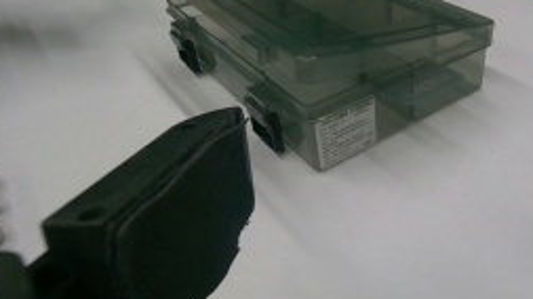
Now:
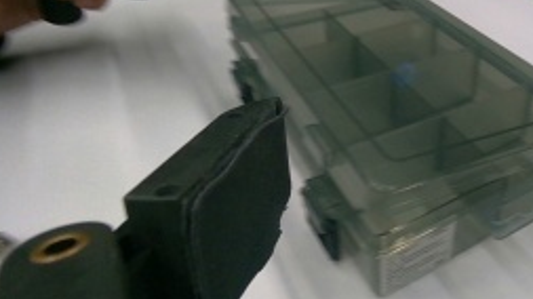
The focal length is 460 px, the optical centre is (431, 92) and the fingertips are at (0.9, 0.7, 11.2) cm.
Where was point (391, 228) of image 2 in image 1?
[320, 99]
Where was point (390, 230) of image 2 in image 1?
[319, 102]
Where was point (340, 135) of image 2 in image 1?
[271, 35]
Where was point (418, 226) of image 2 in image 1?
[343, 99]
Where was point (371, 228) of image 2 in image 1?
[303, 100]
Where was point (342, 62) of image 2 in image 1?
[273, 11]
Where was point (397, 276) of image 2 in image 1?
[331, 151]
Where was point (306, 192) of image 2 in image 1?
[249, 99]
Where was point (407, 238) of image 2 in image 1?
[334, 110]
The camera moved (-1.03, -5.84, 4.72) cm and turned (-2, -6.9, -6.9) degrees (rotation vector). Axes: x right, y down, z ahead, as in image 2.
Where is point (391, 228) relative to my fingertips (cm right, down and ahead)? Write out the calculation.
In image 1: (320, 99)
Lens distortion: small
Without the rotation = (320, 99) rotated by (2, 6.9, 6.9) degrees = (378, 73)
Shift in y = 73 - 228 = -155 px
Pixels from centre = 73 - 92 = -19 px
Depth = (focal length * move down - pixels from centre * move ahead) / shift = (460 * (-5.84) - (-19) * 4.72) / (-155) = (-2686.4 - (-89.68)) / (-155) = -2596.72 / (-155) = 16.8 cm
Right of the camera = (x - centre x) * depth / focal length = (391 - 431) * 16.8 / 460 = -1.5 cm
Down from the camera = (y - centre y) * depth / focal length = (228 - 92) * 16.8 / 460 = 5.0 cm
From the fingertips = (right, down, depth) - fingertips = (-1.5, 5.0, 16.8) - (0.9, 0.7, 11.2) = (-2.4, 4.3, 5.6) cm
If I closed now, would that point be between the fingertips? no
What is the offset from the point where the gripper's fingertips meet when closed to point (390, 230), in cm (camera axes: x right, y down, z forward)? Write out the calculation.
In image 1: (319, 102)
Lens distortion: small
Without the rotation = (319, 102) rotated by (2, 6.9, 6.9) degrees = (377, 76)
Shift in y = 76 - 230 = -154 px
Pixels from centre = 76 - 92 = -16 px
Depth = (focal length * move down - pixels from centre * move ahead) / shift = (460 * (-5.84) - (-16) * 4.72) / (-154) = (-2686.4 - (-75.52)) / (-154) = -2610.88 / (-154) = 17.0 cm
Right of the camera = (x - centre x) * depth / focal length = (390 - 431) * 17.0 / 460 = -1.5 cm
Down from the camera = (y - centre y) * depth / focal length = (230 - 92) * 17.0 / 460 = 5.1 cm
From the fingertips = (right, down, depth) - fingertips = (-1.5, 5.1, 17.0) - (0.9, 0.7, 11.2) = (-2.4, 4.4, 5.8) cm
If I closed now, would that point be between the fingertips? no
